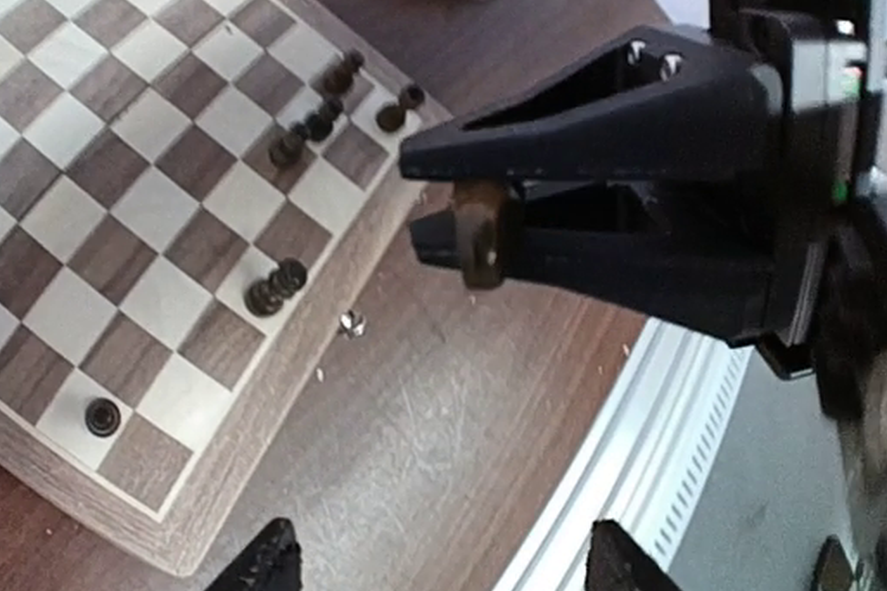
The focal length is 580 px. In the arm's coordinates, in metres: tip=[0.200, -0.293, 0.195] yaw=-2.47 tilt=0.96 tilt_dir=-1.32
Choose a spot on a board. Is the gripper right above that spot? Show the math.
Board: at (87, 85)
Going straight down, the gripper lands at: (239, 505)
Offset right in the image: about -0.108 m
Offset up in the image: about 0.174 m
Image right, in the arm's axes = (cos(yaw), sin(yaw)) = (cos(-2.47), sin(-2.47)) = (-0.783, -0.622)
Image up, in the arm's axes = (-sin(yaw), cos(yaw)) = (0.622, -0.783)
Move = offset right * image right + offset up * image up = -0.108 * (-0.783, -0.622) + 0.174 * (0.622, -0.783) = (0.193, -0.069) m
Target = tip + move = (0.200, -0.293) + (0.193, -0.069) = (0.393, -0.362) m
Length of the move = sqrt(0.193^2 + (-0.069)^2) = 0.205 m
Lined up (within 0.02 m)? 0.205 >= 0.02, so no
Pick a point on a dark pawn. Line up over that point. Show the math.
Dark pawn: at (391, 118)
Going straight down, the gripper lands at: (239, 505)
Offset right in the image: about 0.051 m
Offset up in the image: about 0.204 m
Image right, in the arm's axes = (cos(yaw), sin(yaw)) = (cos(-2.47), sin(-2.47)) = (-0.783, -0.622)
Image up, in the arm's axes = (-sin(yaw), cos(yaw)) = (0.622, -0.783)
Move = offset right * image right + offset up * image up = 0.051 * (-0.783, -0.622) + 0.204 * (0.622, -0.783) = (0.087, -0.191) m
Target = tip + move = (0.200, -0.293) + (0.087, -0.191) = (0.287, -0.484) m
Length of the move = sqrt(0.087^2 + (-0.191)^2) = 0.210 m
Lined up before the move (within 0.02 m)? 0.210 >= 0.02, so no
